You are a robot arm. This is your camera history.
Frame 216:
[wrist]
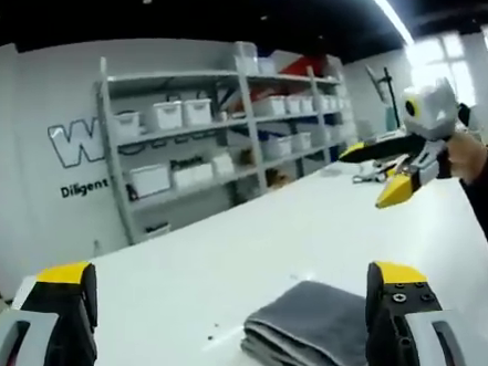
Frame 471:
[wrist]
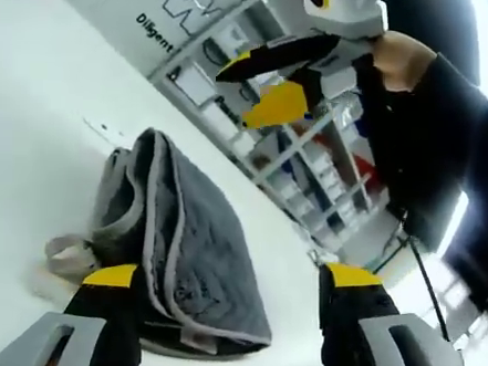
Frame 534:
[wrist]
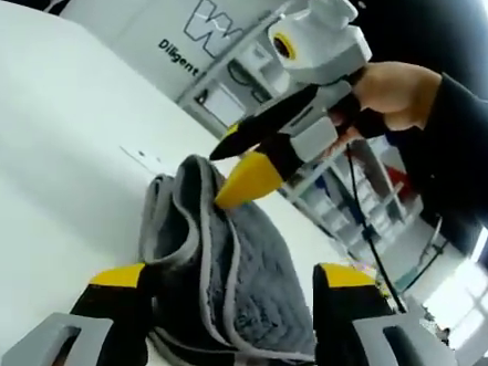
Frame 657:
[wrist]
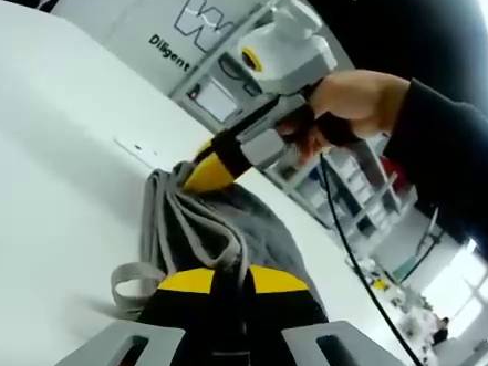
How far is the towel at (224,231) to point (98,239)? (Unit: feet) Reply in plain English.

Approximately 0.3 feet.

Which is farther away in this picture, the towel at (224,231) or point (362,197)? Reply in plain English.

Point (362,197) is further.

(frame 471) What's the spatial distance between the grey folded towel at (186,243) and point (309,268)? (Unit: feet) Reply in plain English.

My estimate is 2.5 feet.

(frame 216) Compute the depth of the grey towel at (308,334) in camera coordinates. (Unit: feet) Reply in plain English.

It's roughly 0.8 feet from the lens.

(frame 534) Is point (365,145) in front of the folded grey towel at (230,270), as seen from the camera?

no

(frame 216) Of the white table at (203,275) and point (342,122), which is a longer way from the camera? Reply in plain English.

Point (342,122) is the farther one.

